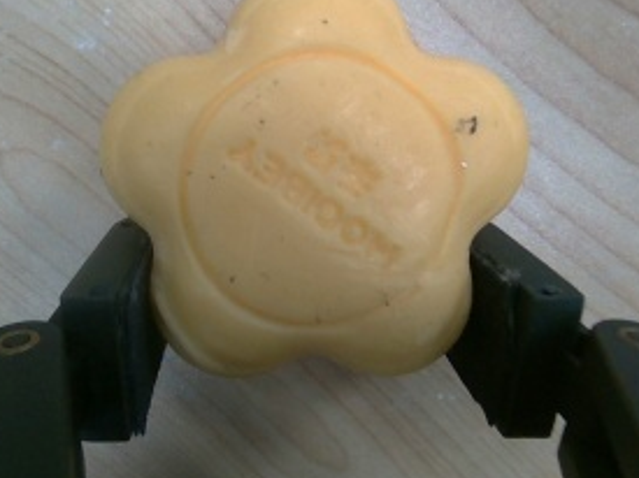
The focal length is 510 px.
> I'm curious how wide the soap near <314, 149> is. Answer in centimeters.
Looks like 6.0 centimeters.
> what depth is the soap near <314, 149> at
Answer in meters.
0.065 meters or so.
